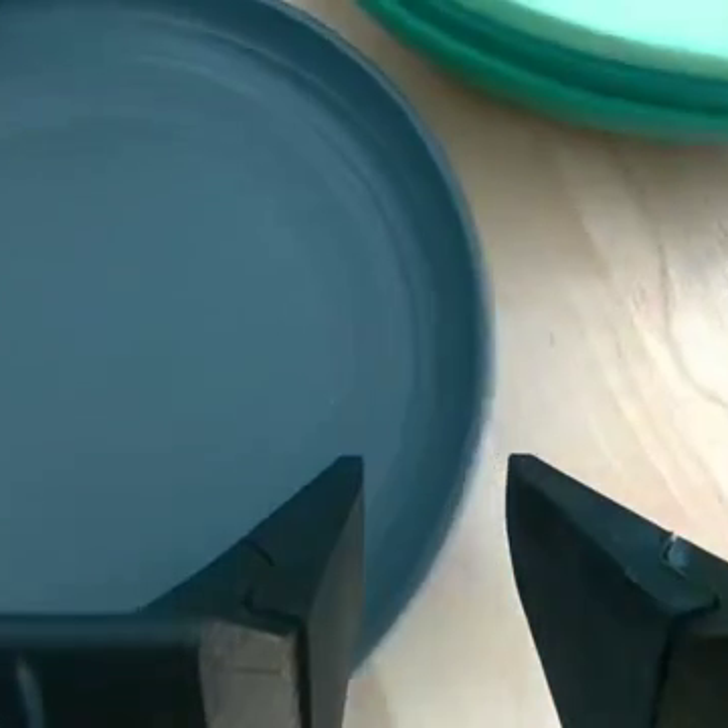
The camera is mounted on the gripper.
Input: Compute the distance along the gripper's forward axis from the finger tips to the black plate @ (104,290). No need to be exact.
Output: ~7 centimeters
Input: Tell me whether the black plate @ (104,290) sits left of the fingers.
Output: yes
